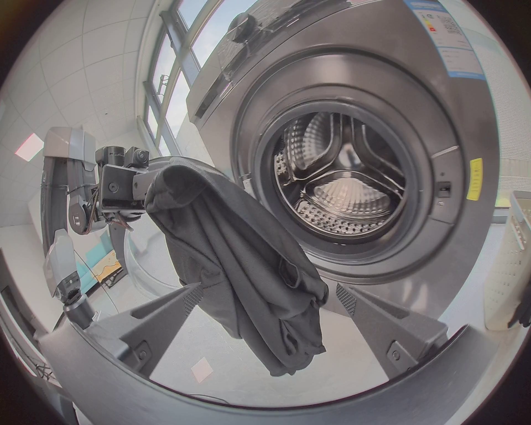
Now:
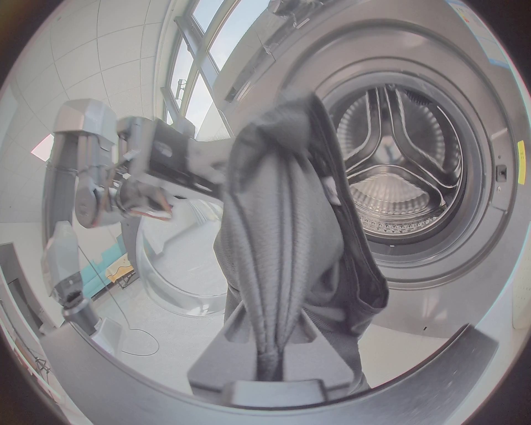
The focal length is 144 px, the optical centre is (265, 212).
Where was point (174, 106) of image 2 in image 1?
[156, 101]
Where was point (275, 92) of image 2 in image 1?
[234, 115]
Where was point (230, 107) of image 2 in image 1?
[199, 122]
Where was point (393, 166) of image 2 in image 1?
[353, 171]
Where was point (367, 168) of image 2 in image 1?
[330, 172]
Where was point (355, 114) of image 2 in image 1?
[323, 122]
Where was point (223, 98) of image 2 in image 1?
[193, 113]
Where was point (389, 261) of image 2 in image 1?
[336, 258]
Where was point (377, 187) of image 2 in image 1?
[340, 190]
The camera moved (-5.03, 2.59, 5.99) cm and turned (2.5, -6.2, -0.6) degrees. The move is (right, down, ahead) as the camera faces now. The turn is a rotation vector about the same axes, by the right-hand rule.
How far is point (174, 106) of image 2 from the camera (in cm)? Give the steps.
In image 1: (156, 101)
Lens distortion: too large to triangulate
Depth ≈ 192.7 cm
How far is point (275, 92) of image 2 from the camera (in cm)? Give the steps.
In image 1: (234, 115)
Lens distortion: too large to triangulate
Depth ≈ 21.1 cm
